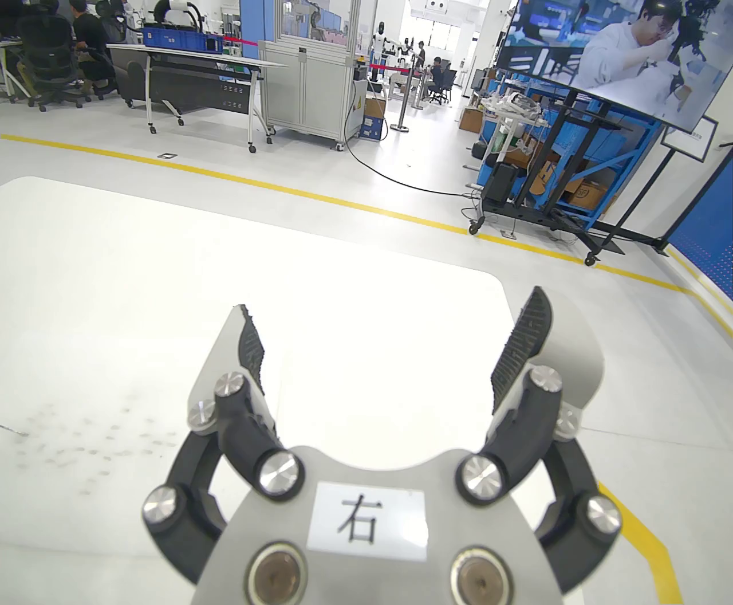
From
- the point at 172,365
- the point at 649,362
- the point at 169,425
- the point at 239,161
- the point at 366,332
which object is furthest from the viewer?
the point at 239,161

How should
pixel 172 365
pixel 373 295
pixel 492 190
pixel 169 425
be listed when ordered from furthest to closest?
1. pixel 492 190
2. pixel 373 295
3. pixel 172 365
4. pixel 169 425

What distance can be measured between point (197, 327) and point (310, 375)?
15.4cm

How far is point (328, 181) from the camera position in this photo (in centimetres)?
240.0

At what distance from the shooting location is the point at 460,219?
2.26m

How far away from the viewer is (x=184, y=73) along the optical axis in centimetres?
247.6

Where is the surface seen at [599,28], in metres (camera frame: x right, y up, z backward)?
(1.280, 1.428, -1.349)

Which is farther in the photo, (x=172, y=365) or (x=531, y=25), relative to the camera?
(x=531, y=25)

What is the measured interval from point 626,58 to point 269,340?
2.36 metres

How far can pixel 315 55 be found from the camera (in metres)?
2.54

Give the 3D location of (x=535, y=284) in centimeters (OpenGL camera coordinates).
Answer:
(106.9, 0.9, -172.0)

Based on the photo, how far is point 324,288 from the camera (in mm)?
410

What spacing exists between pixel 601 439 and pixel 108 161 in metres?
3.64

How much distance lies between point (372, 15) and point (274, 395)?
3.79 metres

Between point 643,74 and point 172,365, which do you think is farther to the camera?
point 643,74

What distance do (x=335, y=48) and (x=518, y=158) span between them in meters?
2.06

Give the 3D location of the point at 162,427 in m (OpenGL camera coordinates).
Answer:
(-0.195, -0.133, -0.241)

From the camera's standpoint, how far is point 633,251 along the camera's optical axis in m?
2.30

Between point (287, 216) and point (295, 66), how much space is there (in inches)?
73.02

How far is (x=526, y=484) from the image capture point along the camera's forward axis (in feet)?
0.86

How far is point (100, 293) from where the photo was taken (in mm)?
335

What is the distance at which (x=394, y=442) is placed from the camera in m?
0.27

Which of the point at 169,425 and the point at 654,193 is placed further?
the point at 654,193
